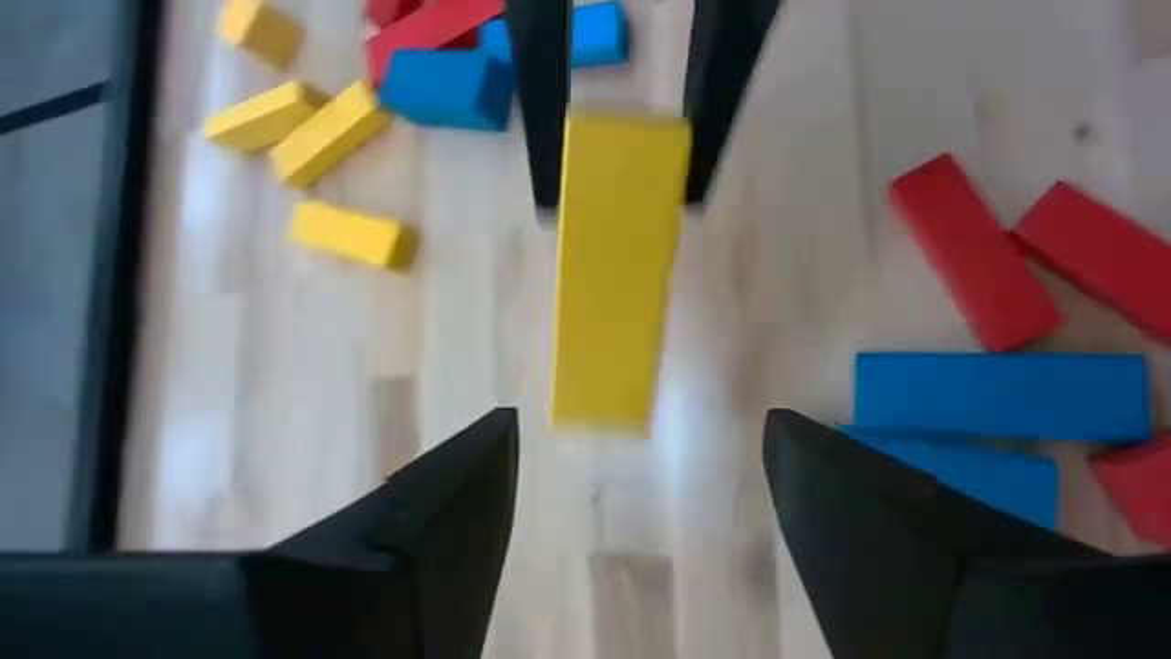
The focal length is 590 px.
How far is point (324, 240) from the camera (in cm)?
32.5
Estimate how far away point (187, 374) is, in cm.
37.1
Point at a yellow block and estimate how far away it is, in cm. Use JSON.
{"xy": [628, 152], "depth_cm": 11.8}
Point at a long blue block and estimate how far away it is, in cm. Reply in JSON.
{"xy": [1047, 396], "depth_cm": 20.4}
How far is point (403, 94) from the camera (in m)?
0.30
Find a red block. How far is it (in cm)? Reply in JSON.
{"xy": [1001, 299], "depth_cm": 21.3}
